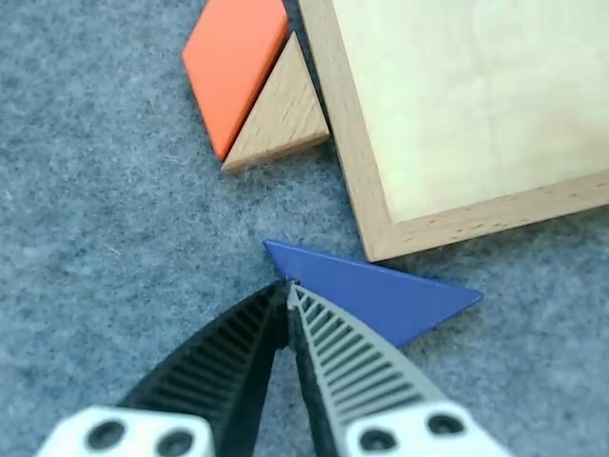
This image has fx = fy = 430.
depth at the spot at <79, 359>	0.133m
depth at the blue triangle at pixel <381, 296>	0.121m
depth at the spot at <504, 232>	0.130m
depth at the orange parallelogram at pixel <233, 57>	0.129m
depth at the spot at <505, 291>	0.129m
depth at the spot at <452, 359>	0.128m
